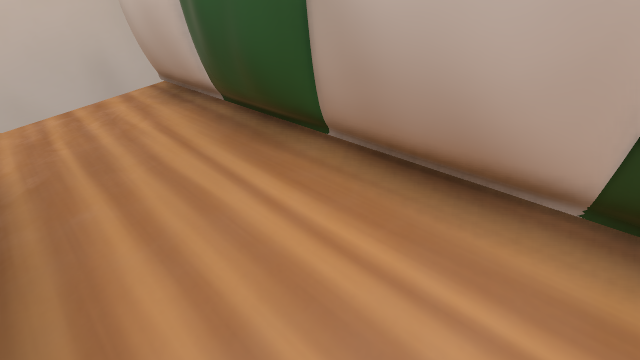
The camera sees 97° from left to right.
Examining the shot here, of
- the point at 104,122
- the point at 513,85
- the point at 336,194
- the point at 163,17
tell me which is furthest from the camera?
the point at 104,122

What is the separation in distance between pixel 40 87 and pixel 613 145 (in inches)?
39.62

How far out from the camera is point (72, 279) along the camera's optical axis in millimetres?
205

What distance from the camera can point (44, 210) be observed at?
0.906ft

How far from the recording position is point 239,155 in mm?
321

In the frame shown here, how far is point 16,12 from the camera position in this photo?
0.618m

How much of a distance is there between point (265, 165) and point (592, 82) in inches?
9.85

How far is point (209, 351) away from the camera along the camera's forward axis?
15.5cm

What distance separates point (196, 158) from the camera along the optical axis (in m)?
0.326

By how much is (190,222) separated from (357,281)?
0.489 feet

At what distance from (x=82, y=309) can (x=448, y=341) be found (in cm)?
22.4

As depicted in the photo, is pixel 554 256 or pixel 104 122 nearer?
pixel 554 256

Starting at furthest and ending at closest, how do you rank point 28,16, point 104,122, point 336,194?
point 28,16 > point 104,122 > point 336,194

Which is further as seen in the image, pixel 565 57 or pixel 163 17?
pixel 163 17

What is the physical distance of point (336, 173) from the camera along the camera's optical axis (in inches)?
10.79

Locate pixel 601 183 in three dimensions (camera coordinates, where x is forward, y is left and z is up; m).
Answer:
(0.162, -0.161, -0.002)

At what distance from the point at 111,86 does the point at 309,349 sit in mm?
923

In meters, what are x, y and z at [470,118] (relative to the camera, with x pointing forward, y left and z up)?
(0.174, -0.092, 0.038)

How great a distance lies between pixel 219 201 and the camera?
0.259 metres

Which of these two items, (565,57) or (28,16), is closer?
(565,57)

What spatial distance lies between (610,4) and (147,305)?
0.927ft

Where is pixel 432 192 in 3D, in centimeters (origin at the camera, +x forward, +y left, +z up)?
(23.8, -9.4, -1.0)

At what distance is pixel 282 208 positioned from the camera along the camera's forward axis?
242mm
